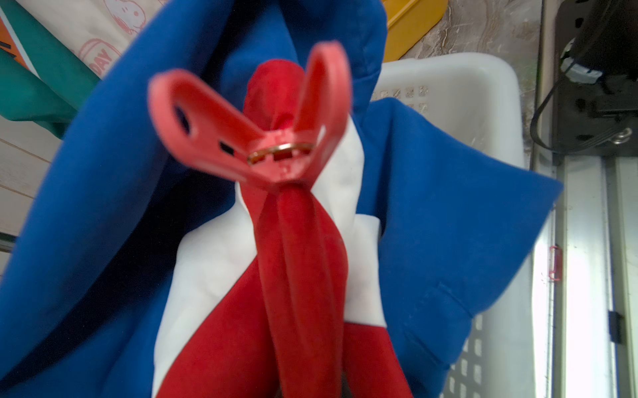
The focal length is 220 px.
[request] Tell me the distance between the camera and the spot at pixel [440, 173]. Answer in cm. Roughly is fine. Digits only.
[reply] 11
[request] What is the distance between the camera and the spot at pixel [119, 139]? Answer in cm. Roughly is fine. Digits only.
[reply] 6
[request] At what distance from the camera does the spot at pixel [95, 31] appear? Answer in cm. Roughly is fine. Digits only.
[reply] 18
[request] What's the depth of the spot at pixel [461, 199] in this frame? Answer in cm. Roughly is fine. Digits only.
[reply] 10
